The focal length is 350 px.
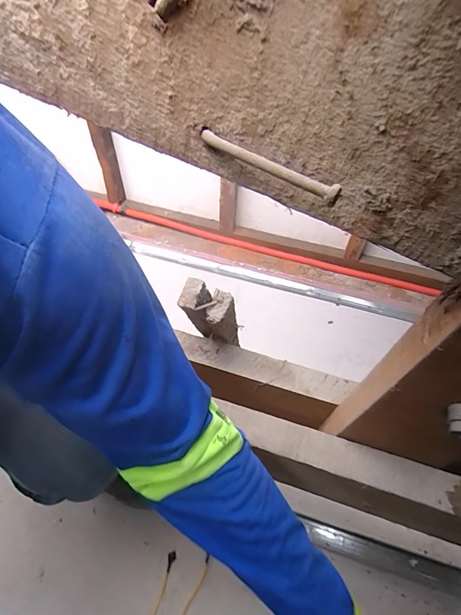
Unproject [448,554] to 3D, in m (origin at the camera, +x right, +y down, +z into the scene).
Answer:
(0.463, 0.524, 0.747)

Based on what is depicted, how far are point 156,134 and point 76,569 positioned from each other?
0.86 meters

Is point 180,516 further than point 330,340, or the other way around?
point 330,340

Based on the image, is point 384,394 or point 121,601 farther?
point 121,601

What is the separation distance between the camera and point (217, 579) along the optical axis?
0.70m

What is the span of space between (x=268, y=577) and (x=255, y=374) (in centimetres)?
22.3

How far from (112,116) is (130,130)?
0.42 inches

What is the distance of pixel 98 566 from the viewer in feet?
2.37

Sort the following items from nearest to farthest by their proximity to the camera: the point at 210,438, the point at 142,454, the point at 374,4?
the point at 374,4, the point at 142,454, the point at 210,438

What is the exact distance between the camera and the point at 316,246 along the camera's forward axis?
46.33 inches

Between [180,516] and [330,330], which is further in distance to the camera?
[330,330]

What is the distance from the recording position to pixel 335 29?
0.13 metres

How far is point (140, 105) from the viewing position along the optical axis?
17.3 centimetres

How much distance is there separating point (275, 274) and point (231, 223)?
232mm

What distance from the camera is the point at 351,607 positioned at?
318 millimetres

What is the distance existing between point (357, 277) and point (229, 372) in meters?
0.82

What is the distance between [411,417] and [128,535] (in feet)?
2.26

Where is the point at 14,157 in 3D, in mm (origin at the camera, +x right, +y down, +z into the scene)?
(-90, -63, 147)

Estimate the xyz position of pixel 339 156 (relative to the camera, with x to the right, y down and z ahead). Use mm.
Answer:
(50, -69, 161)

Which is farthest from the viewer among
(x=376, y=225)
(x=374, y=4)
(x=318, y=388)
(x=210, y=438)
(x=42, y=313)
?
(x=318, y=388)

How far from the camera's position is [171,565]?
0.72 m

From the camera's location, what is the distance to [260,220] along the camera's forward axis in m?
1.22

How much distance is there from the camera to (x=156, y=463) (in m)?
0.27
